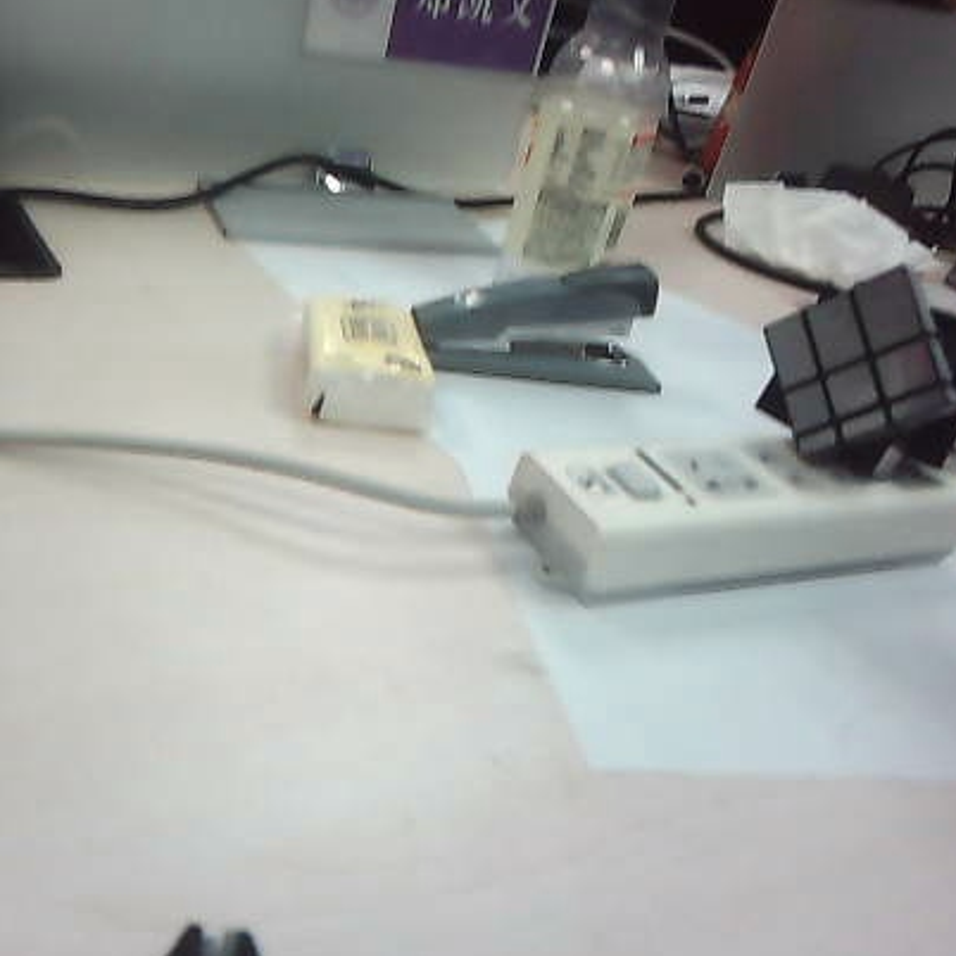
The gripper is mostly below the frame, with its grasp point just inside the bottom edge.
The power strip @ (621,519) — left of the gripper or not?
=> no
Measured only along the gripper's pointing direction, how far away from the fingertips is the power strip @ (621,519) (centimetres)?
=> 26.5 centimetres
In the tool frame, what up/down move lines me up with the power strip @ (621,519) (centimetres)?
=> 10.4 centimetres down
